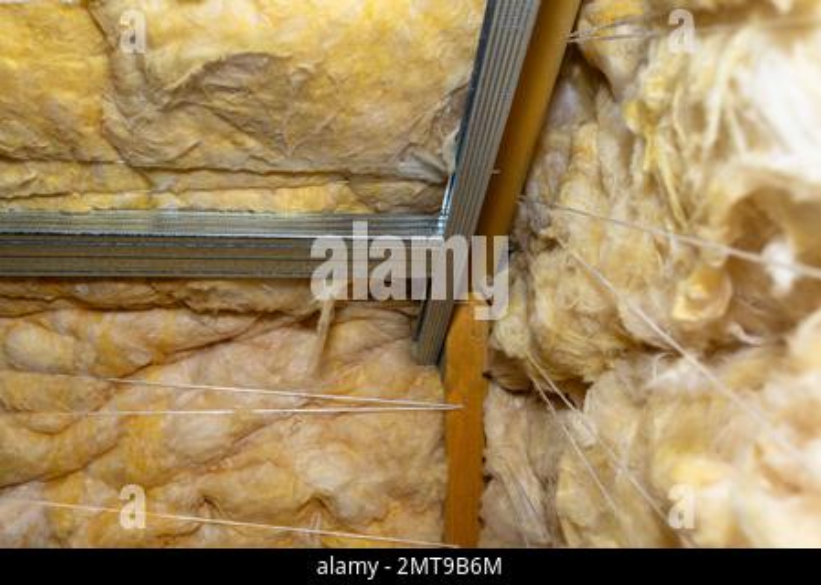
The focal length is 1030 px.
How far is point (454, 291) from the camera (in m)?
1.282
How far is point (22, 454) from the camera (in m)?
1.286
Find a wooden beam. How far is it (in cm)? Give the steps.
Pixel: (465, 425)
Edge pixels: (463, 545), (469, 302)
Size in the image = √((469 − 463)² + (545 − 302)²) = 243 px
Real size ≈ 32.0 cm
Distance from the camera = focal length × real size / size in the image = 1030 × 32.0 / 243 = 135.6 cm
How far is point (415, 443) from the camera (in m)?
1.361
